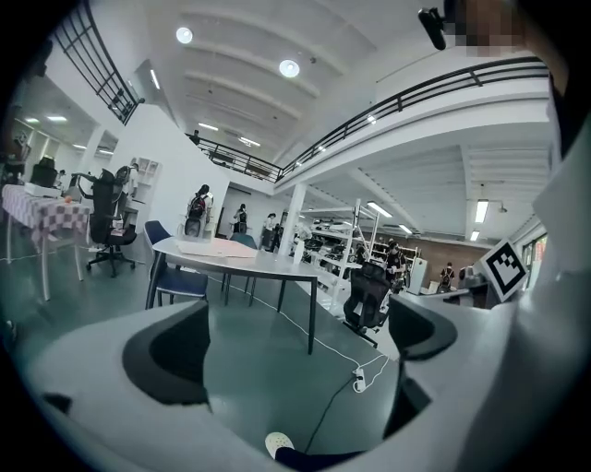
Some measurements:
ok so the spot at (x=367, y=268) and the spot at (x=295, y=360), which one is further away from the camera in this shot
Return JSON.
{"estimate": "spot at (x=367, y=268)"}
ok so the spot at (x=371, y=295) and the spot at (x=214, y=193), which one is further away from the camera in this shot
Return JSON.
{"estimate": "spot at (x=214, y=193)"}
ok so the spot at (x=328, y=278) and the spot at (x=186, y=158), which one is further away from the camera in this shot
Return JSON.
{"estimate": "spot at (x=186, y=158)"}
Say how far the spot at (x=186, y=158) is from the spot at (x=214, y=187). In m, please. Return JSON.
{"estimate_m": 1.21}
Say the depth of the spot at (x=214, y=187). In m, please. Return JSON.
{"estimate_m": 3.54}
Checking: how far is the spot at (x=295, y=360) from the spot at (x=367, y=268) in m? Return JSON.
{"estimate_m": 1.22}
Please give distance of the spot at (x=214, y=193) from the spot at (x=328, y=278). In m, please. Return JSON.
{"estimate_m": 3.72}
